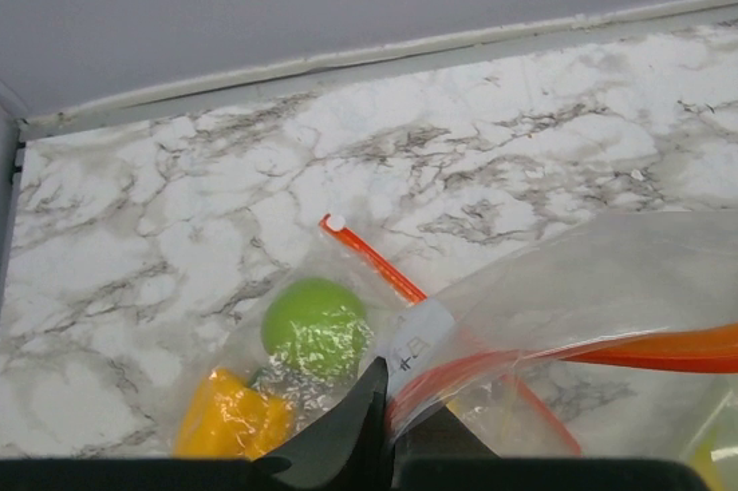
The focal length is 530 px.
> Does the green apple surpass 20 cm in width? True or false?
false
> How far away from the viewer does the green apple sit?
36.3 cm
